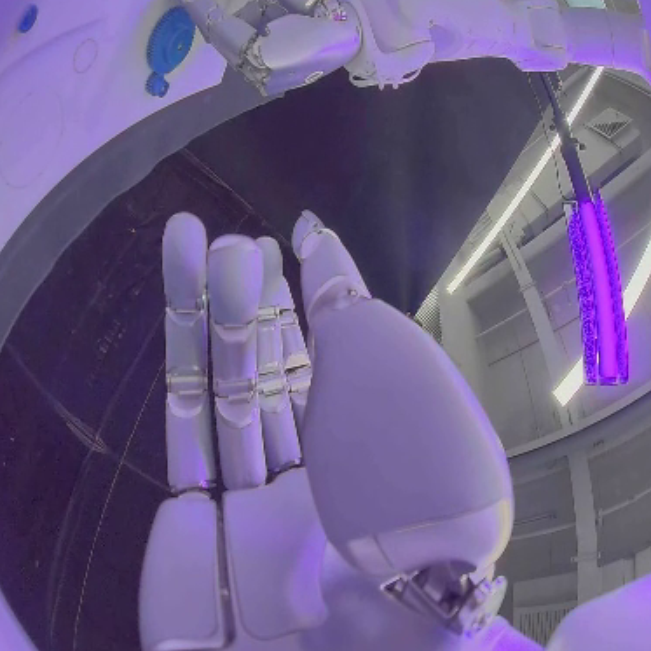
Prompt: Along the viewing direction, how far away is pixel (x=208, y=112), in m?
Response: Depth: 0.320 meters.

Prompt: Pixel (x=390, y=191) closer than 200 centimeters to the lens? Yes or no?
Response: yes

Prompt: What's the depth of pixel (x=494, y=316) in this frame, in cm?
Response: 228.3 centimeters or so.

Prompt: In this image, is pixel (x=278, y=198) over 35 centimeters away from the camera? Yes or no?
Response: yes

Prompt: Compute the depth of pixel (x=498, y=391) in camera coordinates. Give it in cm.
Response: 199.8 centimeters, roughly.

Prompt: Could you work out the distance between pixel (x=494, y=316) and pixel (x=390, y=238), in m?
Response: Best guess: 2.080 meters.

